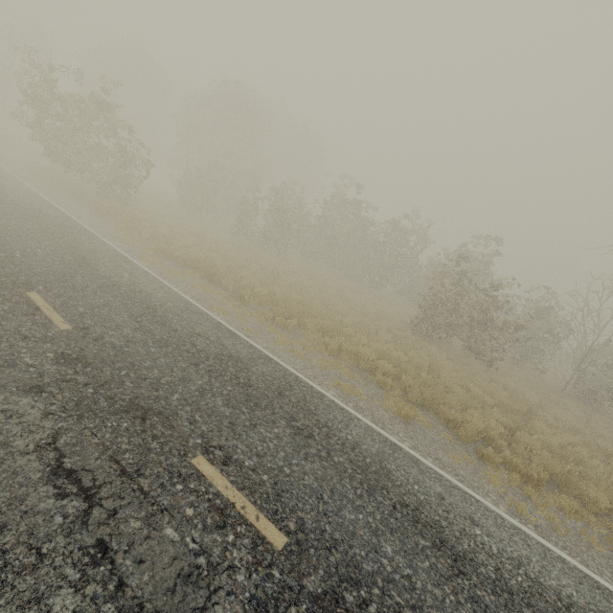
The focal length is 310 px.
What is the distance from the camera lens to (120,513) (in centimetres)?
308

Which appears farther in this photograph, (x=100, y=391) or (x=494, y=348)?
(x=494, y=348)

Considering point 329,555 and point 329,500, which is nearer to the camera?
point 329,555

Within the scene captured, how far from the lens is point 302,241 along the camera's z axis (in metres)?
24.9

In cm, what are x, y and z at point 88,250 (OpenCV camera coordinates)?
(-665, -171, 935)

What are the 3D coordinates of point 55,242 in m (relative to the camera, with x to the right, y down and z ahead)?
(-7.23, -1.83, 8.81)

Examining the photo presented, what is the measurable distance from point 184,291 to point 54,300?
395 cm

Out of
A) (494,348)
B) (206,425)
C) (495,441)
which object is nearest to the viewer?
(206,425)

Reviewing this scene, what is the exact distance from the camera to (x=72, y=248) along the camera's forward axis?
29.3 feet

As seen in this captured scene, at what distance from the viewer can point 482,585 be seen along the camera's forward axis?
3.93 metres

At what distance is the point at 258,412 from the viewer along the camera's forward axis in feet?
17.6

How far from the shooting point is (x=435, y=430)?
7.84 meters

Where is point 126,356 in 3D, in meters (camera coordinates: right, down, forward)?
(-3.14, 0.88, 5.35)

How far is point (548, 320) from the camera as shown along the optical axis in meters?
18.4

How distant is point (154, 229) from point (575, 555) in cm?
1837

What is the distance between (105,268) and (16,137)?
94.2 ft

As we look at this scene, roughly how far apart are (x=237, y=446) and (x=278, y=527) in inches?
48.5

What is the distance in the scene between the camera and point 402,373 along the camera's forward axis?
10.4 metres

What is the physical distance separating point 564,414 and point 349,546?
517 inches

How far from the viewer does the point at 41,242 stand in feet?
27.6

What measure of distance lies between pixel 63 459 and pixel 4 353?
7.16 ft

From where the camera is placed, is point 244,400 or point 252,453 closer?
point 252,453

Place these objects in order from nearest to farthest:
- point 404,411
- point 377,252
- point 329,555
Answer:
point 329,555
point 404,411
point 377,252
